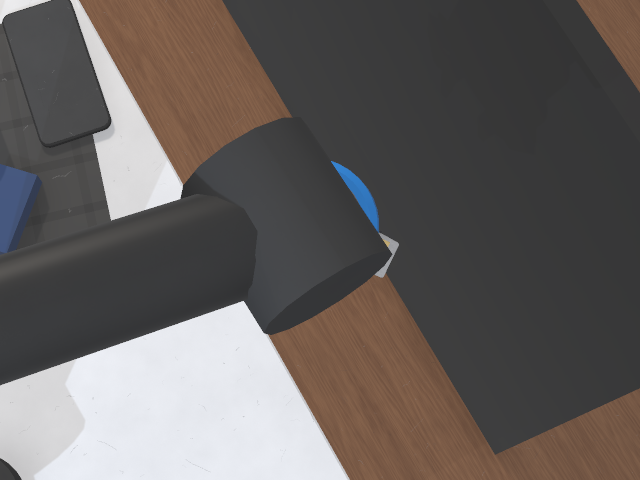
Query: What's the camera depth reading for the phone seen at 56,72?
Result: About 1119 mm.
Query: Depth estimate for the spot at 62,226, please.
Result: About 1086 mm.
Query: Is the spot at 633,422 or is the spot at 194,371 the farther one from the camera?
Result: The spot at 633,422.
Query: Where along the depth axis is the spot at 140,88, counting from the camera?
Result: About 1841 mm.
